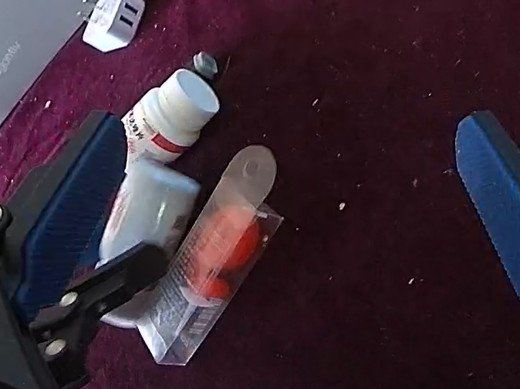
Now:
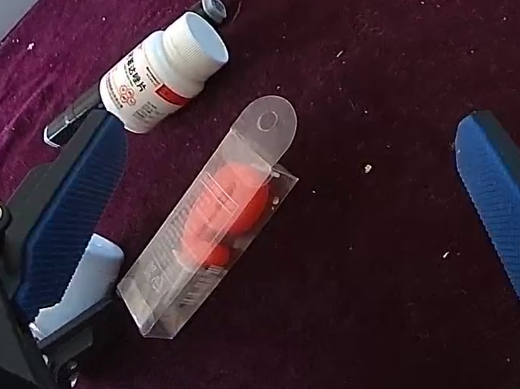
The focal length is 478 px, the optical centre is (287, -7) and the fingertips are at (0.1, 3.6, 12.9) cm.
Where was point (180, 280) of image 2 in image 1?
[186, 312]
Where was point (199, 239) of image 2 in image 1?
[199, 275]
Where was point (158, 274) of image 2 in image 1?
[167, 308]
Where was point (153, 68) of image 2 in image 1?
[149, 120]
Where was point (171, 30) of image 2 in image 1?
[165, 85]
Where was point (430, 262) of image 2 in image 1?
[400, 289]
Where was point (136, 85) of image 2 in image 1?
[136, 134]
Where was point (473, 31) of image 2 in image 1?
[431, 76]
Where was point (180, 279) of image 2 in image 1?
[186, 311]
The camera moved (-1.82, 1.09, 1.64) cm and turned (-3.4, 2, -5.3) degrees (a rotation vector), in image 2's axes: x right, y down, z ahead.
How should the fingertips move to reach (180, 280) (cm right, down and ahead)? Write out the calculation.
Same point in image 1: (186, 312)
Lens distortion: too large to triangulate
Depth ≈ 14.0 cm
Right of the camera ≈ -3.7 cm
Down from the camera ≈ 9.9 cm
Offset = (right, down, depth) − fingertips = (-3.7, 9.9, 14.0) − (0.1, 3.6, 12.9) = (-3.8, 6.3, 1.1) cm
Between the fingers? no
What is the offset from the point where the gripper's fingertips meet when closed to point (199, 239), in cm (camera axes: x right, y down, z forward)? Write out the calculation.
Same point in image 1: (199, 275)
Lens distortion: too large to triangulate
Depth ≈ 14.5 cm
Right of the camera ≈ -3.0 cm
Down from the camera ≈ 8.4 cm
Offset = (right, down, depth) − fingertips = (-3.0, 8.4, 14.5) − (0.1, 3.6, 12.9) = (-3.1, 4.8, 1.6) cm
Between the fingers? no
